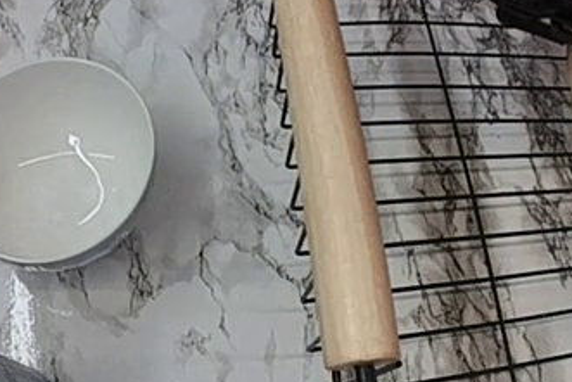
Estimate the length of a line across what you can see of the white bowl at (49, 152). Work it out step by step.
Actual size ≈ 11.7 cm
Opposite edges: (15, 261), (81, 61)
Size in pixels = √((81 − 15)² + (261 − 61)²) = 211 px
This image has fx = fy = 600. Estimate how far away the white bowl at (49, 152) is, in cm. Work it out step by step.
Depth = focal length × actual size / size in pixels = 600 × 11.7 / 211 = 33.3 cm
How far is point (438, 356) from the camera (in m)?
0.32
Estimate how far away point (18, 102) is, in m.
0.32
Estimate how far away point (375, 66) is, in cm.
40.5
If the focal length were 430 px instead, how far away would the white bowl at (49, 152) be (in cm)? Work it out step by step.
Depth = focal length × actual size / size in pixels = 430 × 11.7 / 211 = 23.8 cm
